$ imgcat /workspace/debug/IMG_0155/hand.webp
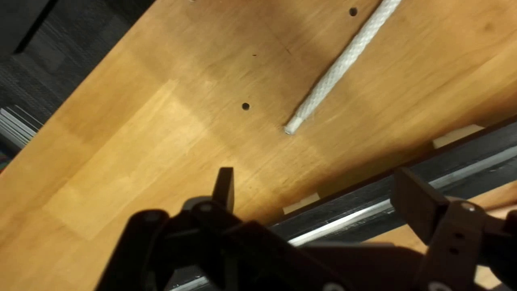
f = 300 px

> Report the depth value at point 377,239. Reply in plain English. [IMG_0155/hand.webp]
The camera's distance to point 377,239 comes out to 0.417 m.
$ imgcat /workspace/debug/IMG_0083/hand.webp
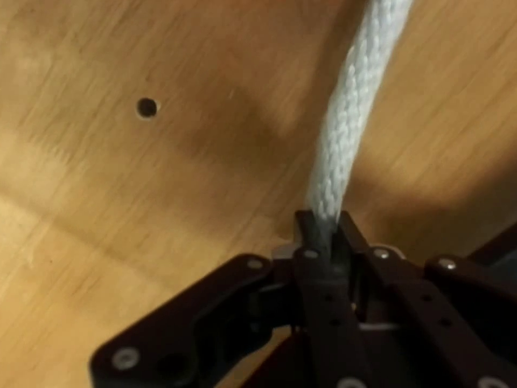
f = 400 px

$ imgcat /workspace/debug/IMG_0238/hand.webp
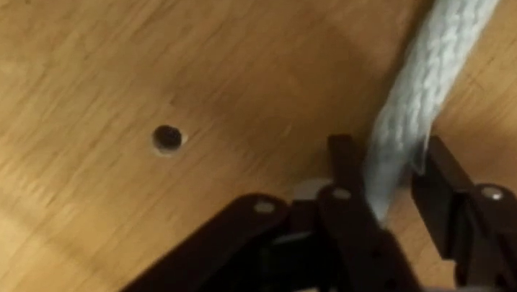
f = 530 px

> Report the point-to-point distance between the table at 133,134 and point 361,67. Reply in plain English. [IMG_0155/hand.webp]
From the table at 133,134 to point 361,67 it is 0.290 m.
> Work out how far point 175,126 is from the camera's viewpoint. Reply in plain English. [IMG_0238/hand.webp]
Point 175,126 sits 0.173 m from the camera.
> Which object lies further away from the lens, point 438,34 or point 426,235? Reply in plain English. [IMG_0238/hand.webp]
Comparing how far point 438,34 and point 426,235 are from the camera, the farther is point 426,235.
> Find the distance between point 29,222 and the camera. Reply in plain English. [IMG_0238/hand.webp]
As far as I can tell, point 29,222 is 0.182 m from the camera.
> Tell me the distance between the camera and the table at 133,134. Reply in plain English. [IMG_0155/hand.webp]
As far as I can tell, the table at 133,134 is 0.374 m from the camera.
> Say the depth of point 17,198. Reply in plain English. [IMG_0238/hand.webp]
From the lens, point 17,198 is about 0.180 m away.
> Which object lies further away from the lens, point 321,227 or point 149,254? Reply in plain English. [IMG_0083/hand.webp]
As for point 321,227 and point 149,254, the farther away is point 149,254.
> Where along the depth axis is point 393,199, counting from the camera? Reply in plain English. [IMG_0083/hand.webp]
The depth at point 393,199 is 0.203 m.
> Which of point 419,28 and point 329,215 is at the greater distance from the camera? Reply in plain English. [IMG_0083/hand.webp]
Between point 419,28 and point 329,215, the greater distance from the camera belongs to point 419,28.
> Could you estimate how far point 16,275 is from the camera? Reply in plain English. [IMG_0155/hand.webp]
The picture puts point 16,275 at a depth of 0.448 m.
